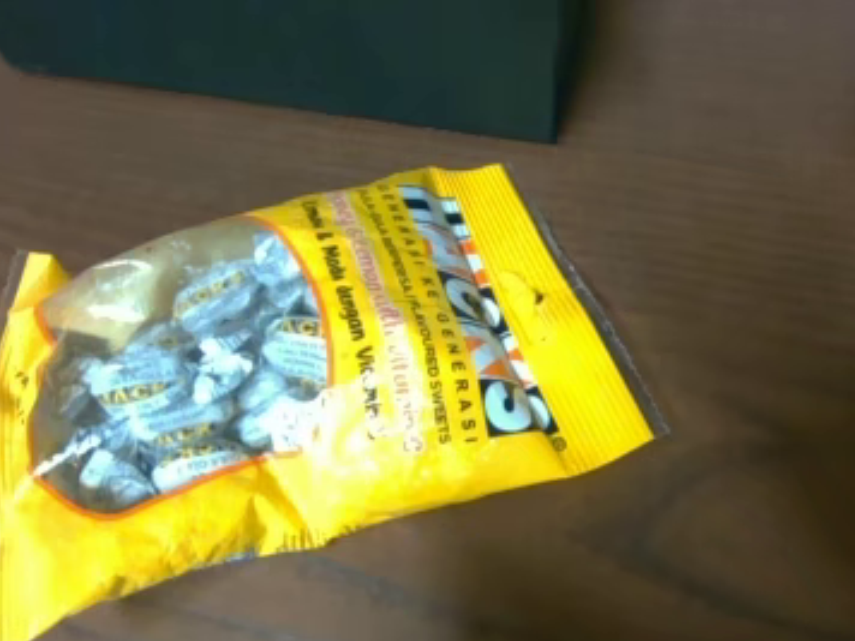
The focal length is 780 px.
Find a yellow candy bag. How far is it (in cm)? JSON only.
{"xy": [327, 368], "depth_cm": 18.8}
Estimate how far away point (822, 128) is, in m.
0.252
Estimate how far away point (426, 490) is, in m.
0.190
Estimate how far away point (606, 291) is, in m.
0.234
